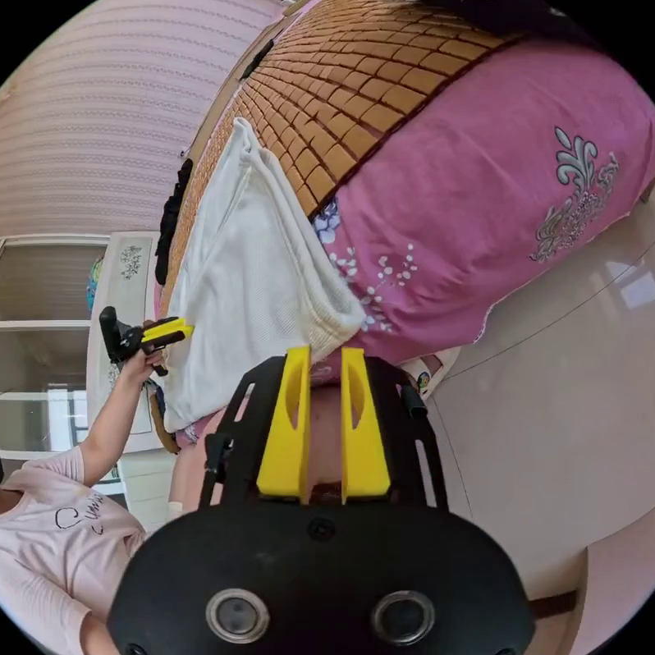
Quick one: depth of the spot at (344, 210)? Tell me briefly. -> Around 6.1 in.
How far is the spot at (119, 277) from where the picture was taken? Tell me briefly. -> Looks like 53.8 in.
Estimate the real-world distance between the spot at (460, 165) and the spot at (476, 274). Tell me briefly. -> ~2.8 in
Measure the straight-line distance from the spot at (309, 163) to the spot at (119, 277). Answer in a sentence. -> The distance is about 80.2 in.
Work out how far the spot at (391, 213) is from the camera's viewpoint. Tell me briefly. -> About 5.2 in.
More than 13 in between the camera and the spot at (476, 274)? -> No
